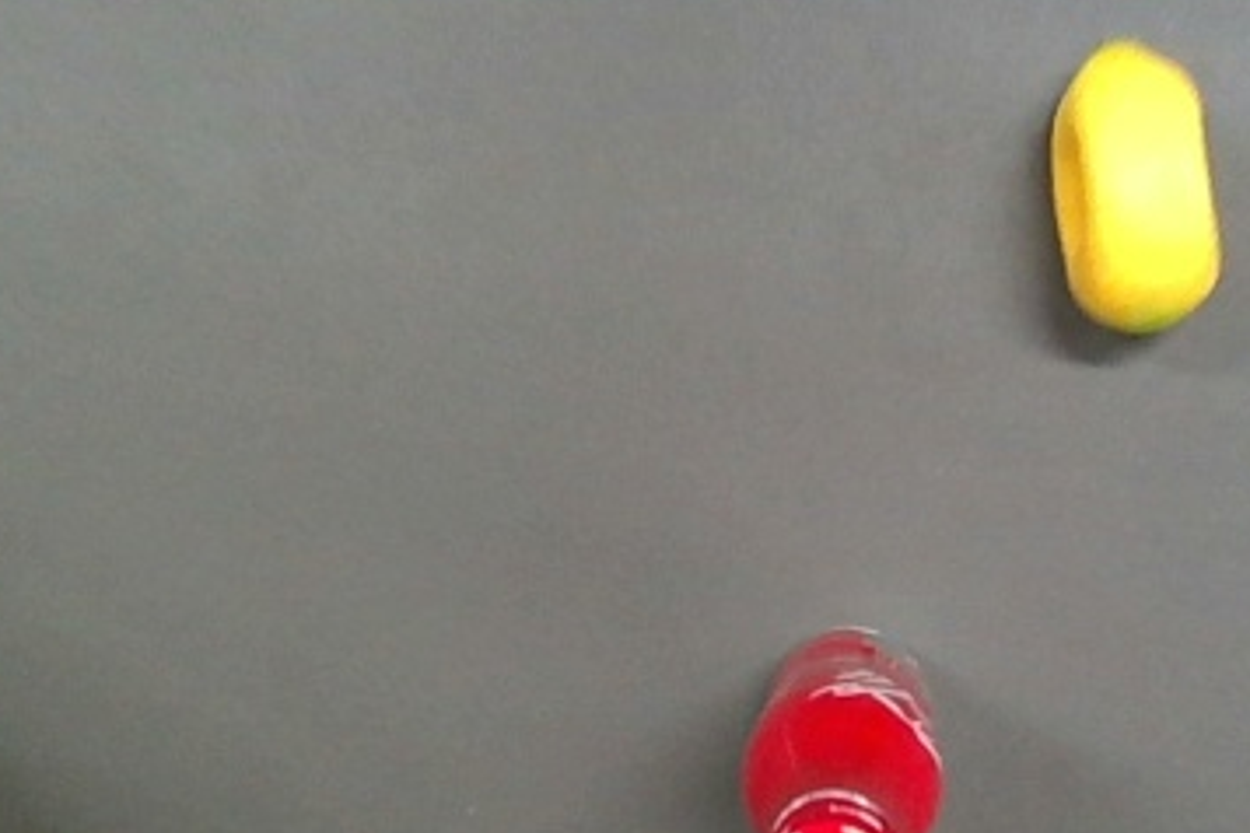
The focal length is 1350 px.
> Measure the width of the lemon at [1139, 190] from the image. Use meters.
0.049
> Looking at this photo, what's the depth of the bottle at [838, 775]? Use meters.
0.300
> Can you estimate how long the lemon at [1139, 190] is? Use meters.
0.089
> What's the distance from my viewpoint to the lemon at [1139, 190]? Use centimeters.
39.6
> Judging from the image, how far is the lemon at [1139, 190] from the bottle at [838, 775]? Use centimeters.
20.8
